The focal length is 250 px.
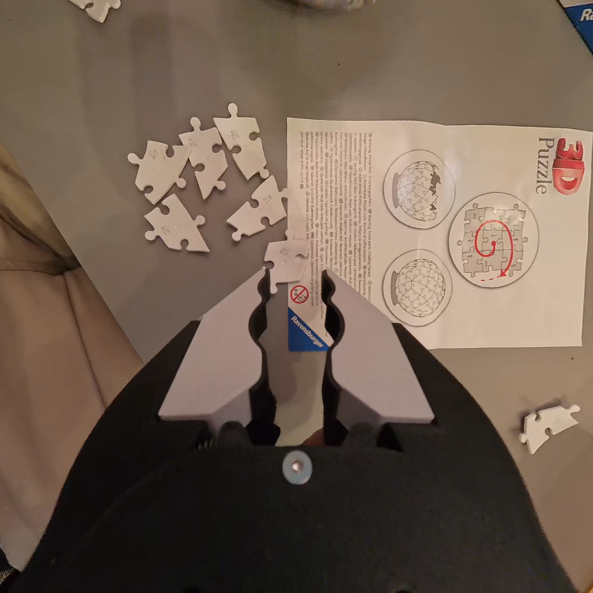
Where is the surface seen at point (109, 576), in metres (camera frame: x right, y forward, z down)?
(-0.028, 0.037, 0.042)

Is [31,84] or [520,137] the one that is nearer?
[31,84]

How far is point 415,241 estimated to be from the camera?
167 mm

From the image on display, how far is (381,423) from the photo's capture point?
62mm

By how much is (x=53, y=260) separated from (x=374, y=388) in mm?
252

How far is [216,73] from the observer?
15.3cm

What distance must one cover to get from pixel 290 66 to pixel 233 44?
0.119 ft

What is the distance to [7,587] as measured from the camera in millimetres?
177

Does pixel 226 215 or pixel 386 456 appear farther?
pixel 226 215

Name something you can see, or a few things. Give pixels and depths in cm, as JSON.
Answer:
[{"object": "instruction leaflet", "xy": [449, 224], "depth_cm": 16.9}]

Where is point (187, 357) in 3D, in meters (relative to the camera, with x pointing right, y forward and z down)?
(-0.034, 0.079, 0.019)

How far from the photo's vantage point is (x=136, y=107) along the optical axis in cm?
15.1

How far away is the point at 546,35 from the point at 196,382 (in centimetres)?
29.5

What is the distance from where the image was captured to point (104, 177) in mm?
152

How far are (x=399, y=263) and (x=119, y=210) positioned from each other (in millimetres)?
182

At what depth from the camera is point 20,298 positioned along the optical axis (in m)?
0.164

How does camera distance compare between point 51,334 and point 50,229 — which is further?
point 50,229

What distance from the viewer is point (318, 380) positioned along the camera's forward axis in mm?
168
